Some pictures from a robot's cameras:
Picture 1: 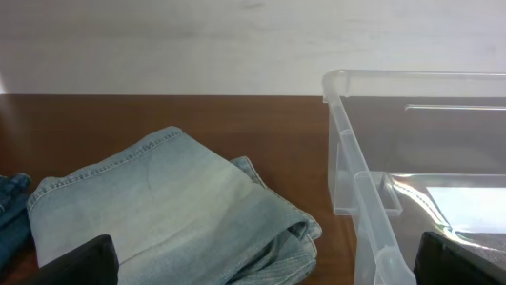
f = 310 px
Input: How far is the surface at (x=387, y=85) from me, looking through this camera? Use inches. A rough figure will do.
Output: The estimated depth of the surface at (x=387, y=85) from the camera is 13 inches.
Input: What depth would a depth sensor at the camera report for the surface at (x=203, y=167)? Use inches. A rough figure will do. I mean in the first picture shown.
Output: Along the camera's viewing axis, the surface at (x=203, y=167) is 14 inches out.
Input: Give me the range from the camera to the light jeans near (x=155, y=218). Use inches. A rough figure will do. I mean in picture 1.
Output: The camera is separated from the light jeans near (x=155, y=218) by 12 inches.
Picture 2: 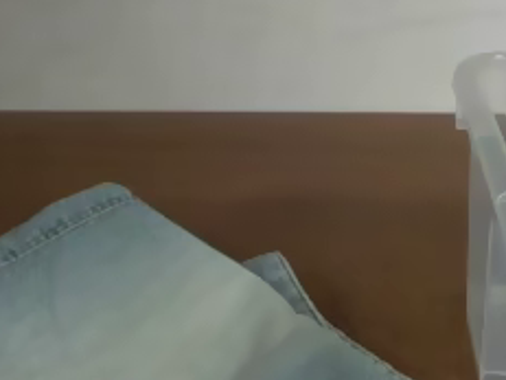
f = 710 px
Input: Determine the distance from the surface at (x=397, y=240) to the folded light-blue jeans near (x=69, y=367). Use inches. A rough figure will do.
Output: The straight-line distance between the surface at (x=397, y=240) and the folded light-blue jeans near (x=69, y=367) is 8 inches.
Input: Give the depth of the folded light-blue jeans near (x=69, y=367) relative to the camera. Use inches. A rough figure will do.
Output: The folded light-blue jeans near (x=69, y=367) have a depth from the camera of 13 inches.
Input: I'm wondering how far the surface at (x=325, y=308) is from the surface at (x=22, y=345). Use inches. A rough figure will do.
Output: The straight-line distance between the surface at (x=22, y=345) and the surface at (x=325, y=308) is 6 inches.
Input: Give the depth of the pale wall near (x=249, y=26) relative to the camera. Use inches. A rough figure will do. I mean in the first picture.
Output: Seen from the camera, the pale wall near (x=249, y=26) lies at a depth of 22 inches.
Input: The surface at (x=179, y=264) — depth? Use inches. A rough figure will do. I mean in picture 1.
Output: The picture puts the surface at (x=179, y=264) at a depth of 10 inches.
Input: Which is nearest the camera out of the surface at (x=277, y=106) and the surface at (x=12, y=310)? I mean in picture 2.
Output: When the surface at (x=277, y=106) and the surface at (x=12, y=310) are compared by distance to the camera, the closer is the surface at (x=12, y=310).
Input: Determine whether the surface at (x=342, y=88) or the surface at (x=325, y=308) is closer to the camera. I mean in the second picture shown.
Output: Measured from the camera, the closer of the surface at (x=342, y=88) and the surface at (x=325, y=308) is the surface at (x=325, y=308).
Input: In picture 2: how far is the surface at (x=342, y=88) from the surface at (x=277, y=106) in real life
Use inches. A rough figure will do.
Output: In the real scene, the surface at (x=277, y=106) and the surface at (x=342, y=88) are separated by 2 inches, point to point.
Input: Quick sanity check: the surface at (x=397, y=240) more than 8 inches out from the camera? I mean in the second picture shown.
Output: yes
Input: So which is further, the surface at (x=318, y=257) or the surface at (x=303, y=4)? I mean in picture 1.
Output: Given the surface at (x=318, y=257) and the surface at (x=303, y=4), the farther one from the lens is the surface at (x=303, y=4).
